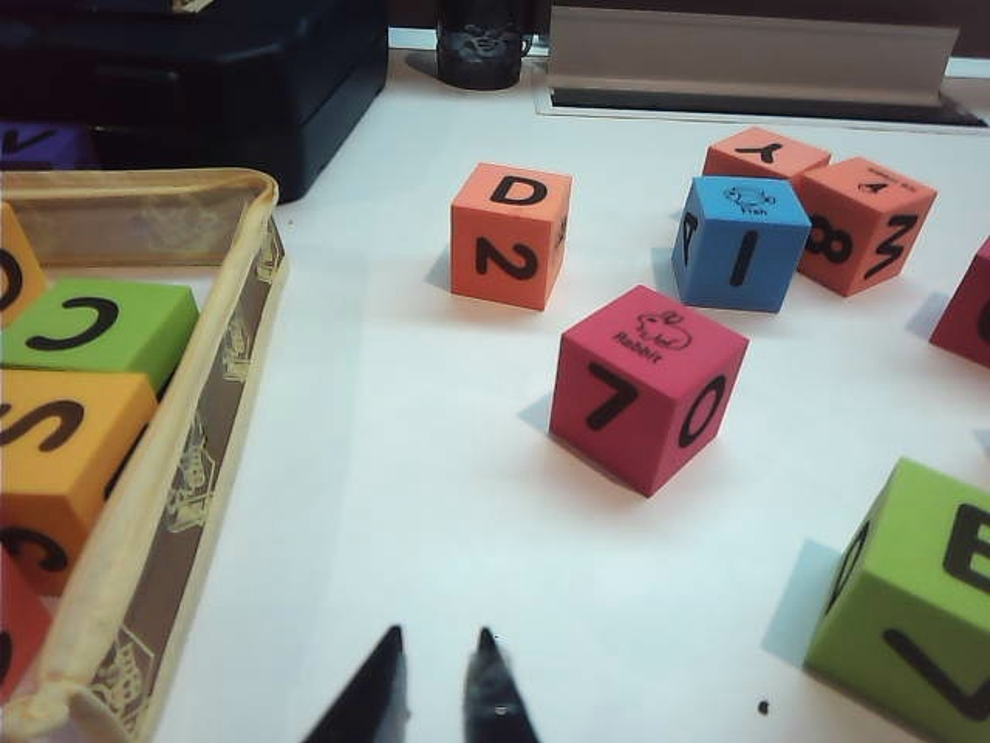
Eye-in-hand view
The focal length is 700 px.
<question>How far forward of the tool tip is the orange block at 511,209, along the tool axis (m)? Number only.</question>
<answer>0.261</answer>
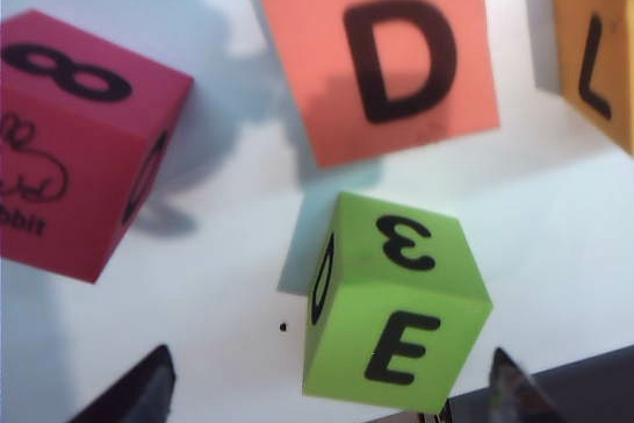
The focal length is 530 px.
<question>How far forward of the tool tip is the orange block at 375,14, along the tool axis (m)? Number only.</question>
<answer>0.056</answer>
